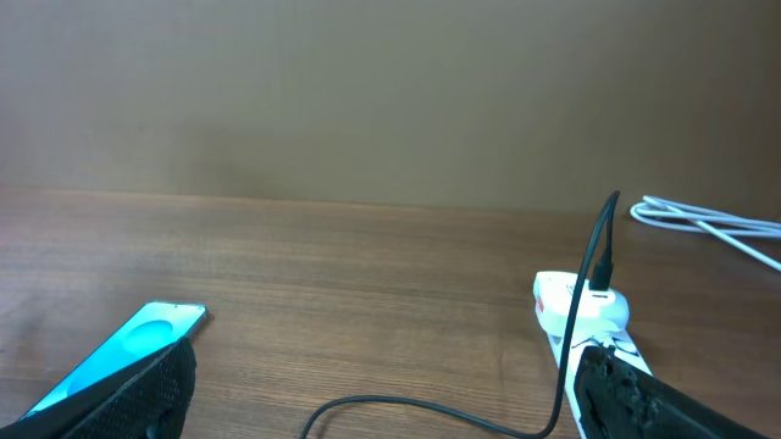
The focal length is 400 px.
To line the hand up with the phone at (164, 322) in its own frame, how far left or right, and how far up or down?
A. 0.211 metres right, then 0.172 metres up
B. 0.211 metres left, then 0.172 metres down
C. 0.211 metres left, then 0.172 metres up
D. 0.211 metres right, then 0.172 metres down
B. 0.211 metres left, then 0.172 metres down
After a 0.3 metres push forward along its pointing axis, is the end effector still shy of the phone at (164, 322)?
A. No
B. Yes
A. No
